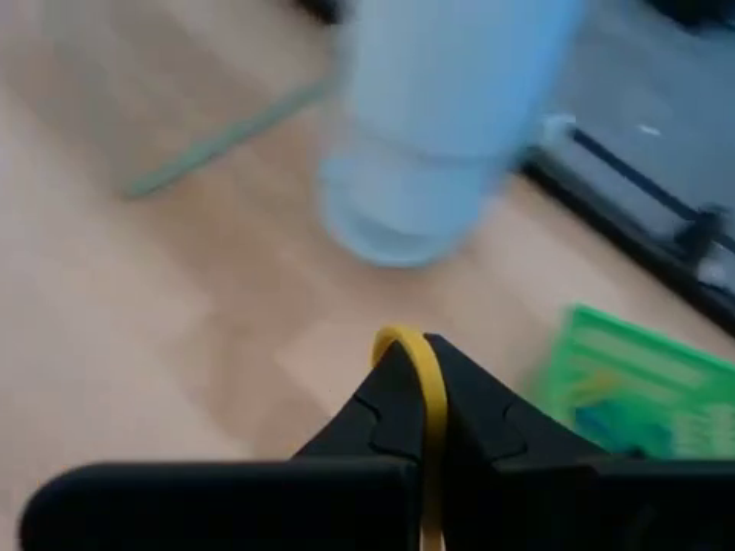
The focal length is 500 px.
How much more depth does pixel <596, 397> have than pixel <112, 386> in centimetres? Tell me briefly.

The gap is 4.3 centimetres.

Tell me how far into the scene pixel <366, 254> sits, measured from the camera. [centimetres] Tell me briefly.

Close to 32.5 centimetres.

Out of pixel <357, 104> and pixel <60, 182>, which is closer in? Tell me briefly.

pixel <357, 104>

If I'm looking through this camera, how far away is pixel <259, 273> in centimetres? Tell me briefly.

It's 31.3 centimetres away.

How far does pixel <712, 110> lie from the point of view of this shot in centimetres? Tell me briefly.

Somewhere near 56.1 centimetres.

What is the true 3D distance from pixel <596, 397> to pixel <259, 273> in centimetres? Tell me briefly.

Estimated: 22.4 centimetres.

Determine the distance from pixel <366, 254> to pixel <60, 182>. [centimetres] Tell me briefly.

About 20.0 centimetres.

